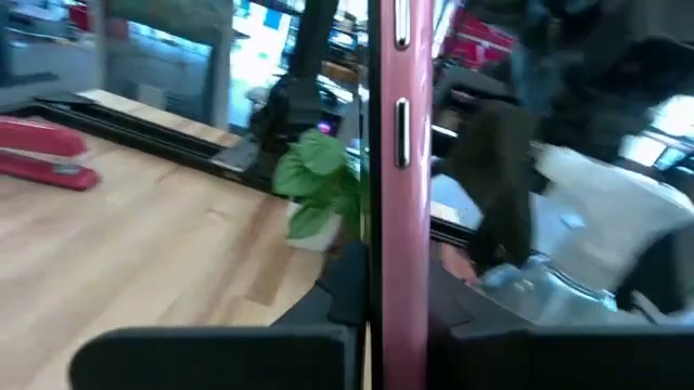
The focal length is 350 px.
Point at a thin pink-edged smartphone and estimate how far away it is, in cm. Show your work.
Pixel: (401, 34)
Opposite edges: (371, 194), (429, 195)
Size in the image = √((429 − 371)² + (195 − 194)²) = 58 px
Physical size ≈ 1.1 cm
Depth = focal length × physical size / size in the image = 350 × 1.1 / 58 = 6.6 cm
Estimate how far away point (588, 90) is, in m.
0.214
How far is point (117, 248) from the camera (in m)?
0.357
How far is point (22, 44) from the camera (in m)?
3.048
